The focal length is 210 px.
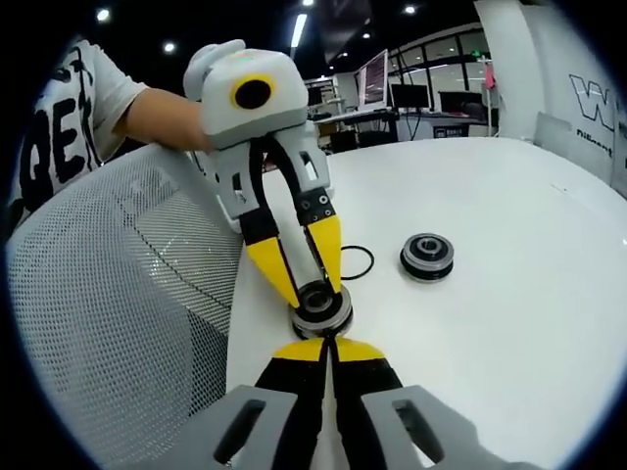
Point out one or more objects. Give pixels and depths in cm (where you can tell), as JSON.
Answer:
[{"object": "rubber ring", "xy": [325, 329]}, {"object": "metal wheel", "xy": [321, 305], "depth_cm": 12.5}]

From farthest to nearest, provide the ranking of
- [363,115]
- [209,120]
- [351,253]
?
[363,115], [351,253], [209,120]

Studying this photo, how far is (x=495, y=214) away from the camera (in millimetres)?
186

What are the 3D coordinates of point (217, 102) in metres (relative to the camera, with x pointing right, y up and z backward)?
(-0.066, 0.086, -0.096)

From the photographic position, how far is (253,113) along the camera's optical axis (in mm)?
112

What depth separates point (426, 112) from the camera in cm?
182.6

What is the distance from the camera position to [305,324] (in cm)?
12.0

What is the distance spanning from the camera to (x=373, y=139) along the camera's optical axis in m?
2.240

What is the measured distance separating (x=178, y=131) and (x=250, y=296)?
22.3 centimetres

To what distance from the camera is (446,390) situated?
0.245 feet

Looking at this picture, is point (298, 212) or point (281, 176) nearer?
point (298, 212)

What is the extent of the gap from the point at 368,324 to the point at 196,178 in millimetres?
281

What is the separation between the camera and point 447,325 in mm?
108

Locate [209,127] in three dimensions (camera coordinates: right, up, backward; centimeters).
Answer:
(-7.7, 7.6, -11.0)

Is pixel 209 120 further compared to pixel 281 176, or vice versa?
pixel 281 176

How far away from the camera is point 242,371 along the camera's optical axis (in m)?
0.111

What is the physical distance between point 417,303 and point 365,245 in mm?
81

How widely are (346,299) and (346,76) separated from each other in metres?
4.999
